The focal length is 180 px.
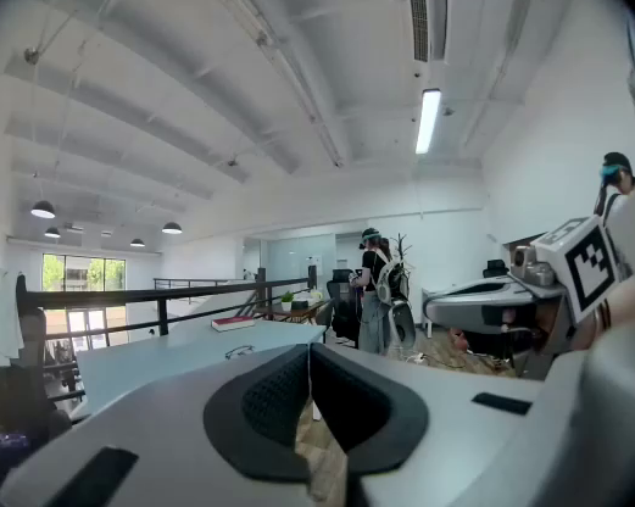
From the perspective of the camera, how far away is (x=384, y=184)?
13.650 ft

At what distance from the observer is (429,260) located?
3431 mm

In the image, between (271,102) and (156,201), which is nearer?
(271,102)

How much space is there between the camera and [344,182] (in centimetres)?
459.4

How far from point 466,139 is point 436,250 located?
7.798 ft

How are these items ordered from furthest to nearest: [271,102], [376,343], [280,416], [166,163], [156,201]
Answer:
[156,201] > [166,163] > [271,102] > [376,343] > [280,416]

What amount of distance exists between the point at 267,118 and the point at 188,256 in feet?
16.522

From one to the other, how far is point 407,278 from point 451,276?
80.49 inches

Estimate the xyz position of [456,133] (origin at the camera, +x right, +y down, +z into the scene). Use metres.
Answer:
(2.699, -2.334, 2.732)

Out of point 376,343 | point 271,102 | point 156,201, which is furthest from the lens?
point 156,201

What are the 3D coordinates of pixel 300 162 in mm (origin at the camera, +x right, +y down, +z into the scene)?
(-420, -2308, 4386)

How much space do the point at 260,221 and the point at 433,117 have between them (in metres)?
4.675

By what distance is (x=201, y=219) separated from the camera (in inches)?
219.68

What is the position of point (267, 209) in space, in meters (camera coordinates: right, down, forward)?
(-1.448, -1.304, 5.165)

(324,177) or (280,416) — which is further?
(324,177)

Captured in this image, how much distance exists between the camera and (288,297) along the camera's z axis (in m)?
1.993

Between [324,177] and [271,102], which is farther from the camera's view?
[324,177]

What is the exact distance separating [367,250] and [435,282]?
2.151m

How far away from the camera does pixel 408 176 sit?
394.1 centimetres

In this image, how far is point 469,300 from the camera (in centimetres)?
13.1

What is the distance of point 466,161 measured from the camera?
338.6 centimetres

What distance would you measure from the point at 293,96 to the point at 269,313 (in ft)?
11.251

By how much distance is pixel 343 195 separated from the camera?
454.2cm
